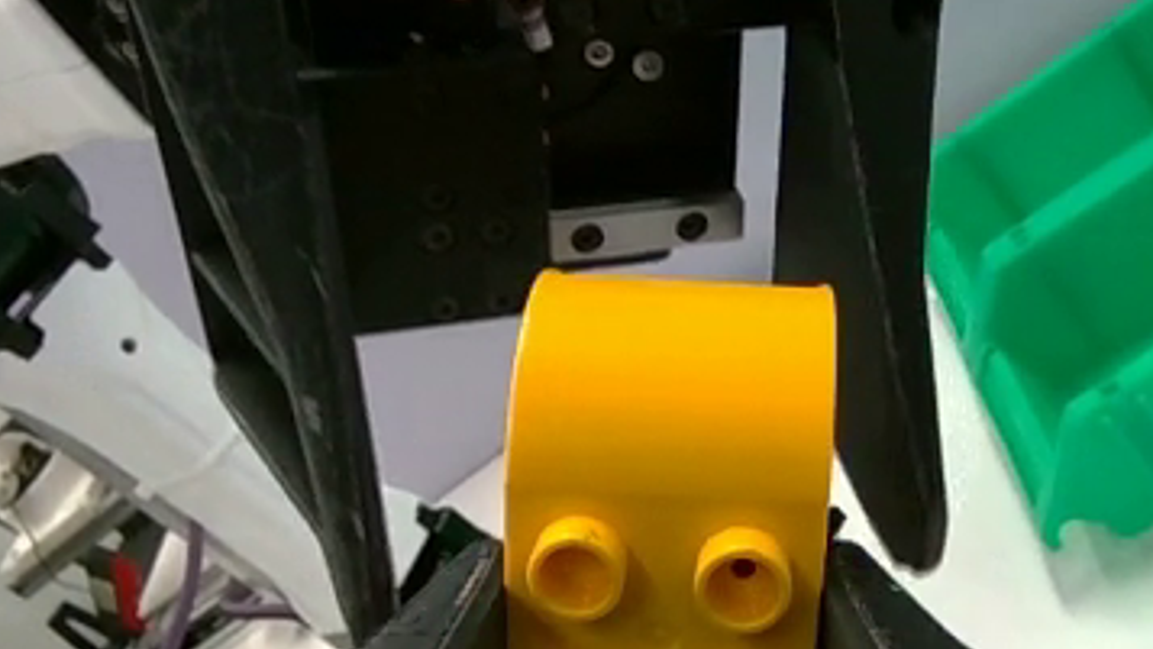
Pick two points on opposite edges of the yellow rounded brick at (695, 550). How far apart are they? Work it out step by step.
Physical size ≈ 3.1 cm
Endpoints: (506, 539), (825, 559)
Size in the image = √((825 − 506)² + (559 − 539)²) = 320 px
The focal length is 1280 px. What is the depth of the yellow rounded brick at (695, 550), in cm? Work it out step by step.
Depth = focal length × physical size / size in the image = 1280 × 3.1 / 320 = 12.4 cm
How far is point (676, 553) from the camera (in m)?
0.12
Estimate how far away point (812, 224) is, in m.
0.20
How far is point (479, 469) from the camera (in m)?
0.93
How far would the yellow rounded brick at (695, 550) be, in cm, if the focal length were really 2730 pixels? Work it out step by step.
Depth = focal length × physical size / size in the image = 2730 × 3.1 / 320 = 26.4 cm
